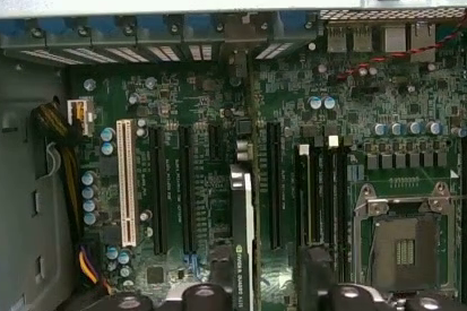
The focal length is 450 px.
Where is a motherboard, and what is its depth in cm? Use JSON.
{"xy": [241, 158], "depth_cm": 25.9}
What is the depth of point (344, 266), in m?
0.320
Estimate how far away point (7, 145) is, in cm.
21.7
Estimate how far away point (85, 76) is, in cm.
30.4
